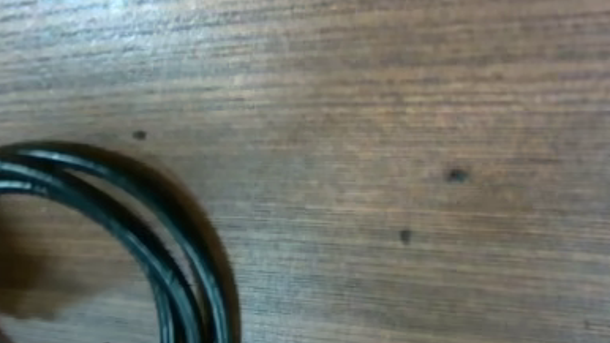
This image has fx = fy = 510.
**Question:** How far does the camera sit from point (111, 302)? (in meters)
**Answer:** about 0.151 meters

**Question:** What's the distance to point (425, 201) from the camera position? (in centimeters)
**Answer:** about 11.6 centimeters

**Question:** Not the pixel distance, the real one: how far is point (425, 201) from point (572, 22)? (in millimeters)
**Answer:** about 43 millimeters

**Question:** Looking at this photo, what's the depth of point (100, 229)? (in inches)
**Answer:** about 5.6 inches

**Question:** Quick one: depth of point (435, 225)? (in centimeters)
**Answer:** about 11.7 centimeters

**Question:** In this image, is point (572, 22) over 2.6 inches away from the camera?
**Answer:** yes

